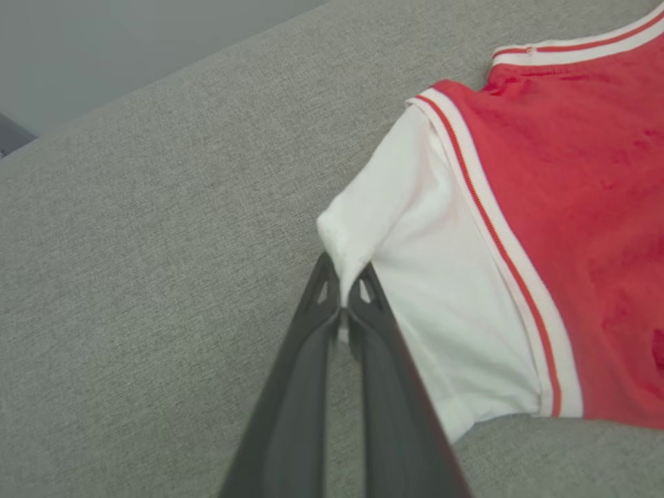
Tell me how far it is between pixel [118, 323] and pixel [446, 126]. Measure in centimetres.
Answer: 19 centimetres
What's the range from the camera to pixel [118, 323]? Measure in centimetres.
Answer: 17 centimetres
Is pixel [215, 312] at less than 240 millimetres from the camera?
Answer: yes
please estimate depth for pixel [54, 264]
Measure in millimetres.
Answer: 189 millimetres
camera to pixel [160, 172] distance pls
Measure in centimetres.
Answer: 20 centimetres
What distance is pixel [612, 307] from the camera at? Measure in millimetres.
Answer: 149 millimetres
